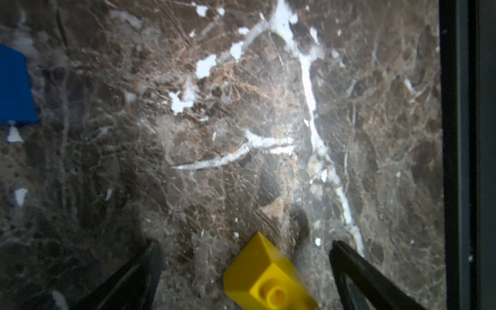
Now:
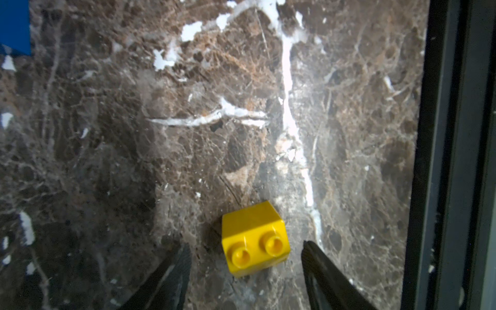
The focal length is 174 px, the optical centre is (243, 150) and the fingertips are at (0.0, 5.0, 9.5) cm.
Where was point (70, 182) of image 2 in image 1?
[100, 249]
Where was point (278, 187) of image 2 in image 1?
[315, 211]
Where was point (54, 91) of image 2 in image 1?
[69, 155]
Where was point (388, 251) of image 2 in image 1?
[428, 252]
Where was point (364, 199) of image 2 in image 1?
[399, 205]
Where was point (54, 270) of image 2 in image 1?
out of view
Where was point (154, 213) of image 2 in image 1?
[194, 263]
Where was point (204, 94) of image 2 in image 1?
[229, 130]
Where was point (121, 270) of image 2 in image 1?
out of view
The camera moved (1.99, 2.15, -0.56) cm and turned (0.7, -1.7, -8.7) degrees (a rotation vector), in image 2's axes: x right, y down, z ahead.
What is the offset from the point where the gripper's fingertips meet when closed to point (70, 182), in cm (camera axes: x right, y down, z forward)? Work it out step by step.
Same point in image 1: (100, 249)
Lens distortion: small, but non-square pixels can throw off triangulation
Estimated depth ≈ 10.1 cm
Right of the camera = (x - centre x) * depth / focal length = (70 - 243) * 10.1 / 174 = -10.0 cm
Down from the camera = (y - centre y) * depth / focal length = (182 - 150) * 10.1 / 174 = 1.9 cm
From the fingertips = (right, down, depth) - fingertips = (-10.0, 1.9, 10.1) - (0.0, 5.0, 9.5) = (-10.0, -3.1, 0.6) cm
Between the fingers? no
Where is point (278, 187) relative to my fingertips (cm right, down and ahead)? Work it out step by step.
Same point in image 1: (315, 211)
Lens distortion: small
Without the rotation = (315, 211) rotated by (-0.7, 1.7, 8.7) degrees = (311, 225)
Parallax in y = 225 - 187 = 38 px
Pixels from centre = 225 - 150 = 75 px
Depth = (focal length * move down - pixels from centre * move ahead) / parallax = (174 * 2.15 - 75 * (-0.56)) / 38 = (374.1 - (-42)) / 38 = 416.1 / 38 = 11.0 cm
Right of the camera = (x - centre x) * depth / focal length = (278 - 243) * 11.0 / 174 = 2.2 cm
Down from the camera = (y - centre y) * depth / focal length = (187 - 150) * 11.0 / 174 = 2.3 cm
From the fingertips = (right, down, depth) - fingertips = (2.2, 2.3, 11.0) - (0.0, 5.0, 9.5) = (2.2, -2.7, 1.5) cm
Between the fingers? no
